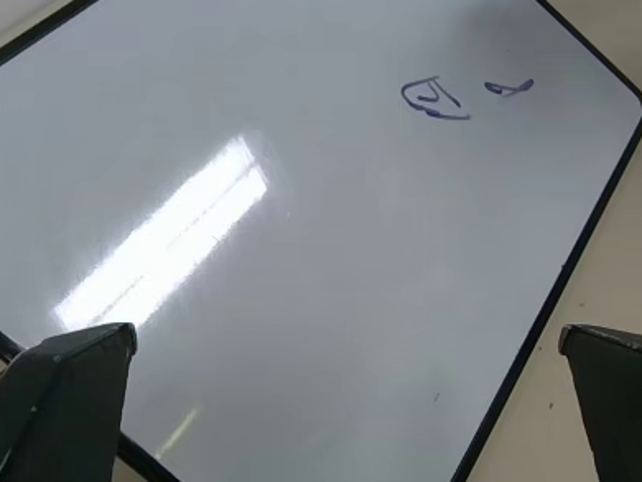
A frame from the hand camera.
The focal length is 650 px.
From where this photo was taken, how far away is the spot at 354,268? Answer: ~8.6 inches
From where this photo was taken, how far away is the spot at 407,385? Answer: ~8.2 inches
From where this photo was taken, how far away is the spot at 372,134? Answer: ~9.7 inches
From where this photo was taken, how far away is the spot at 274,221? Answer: ~8.4 inches
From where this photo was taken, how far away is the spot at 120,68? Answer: ~8.4 inches
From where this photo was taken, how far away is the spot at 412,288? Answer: ~8.9 inches
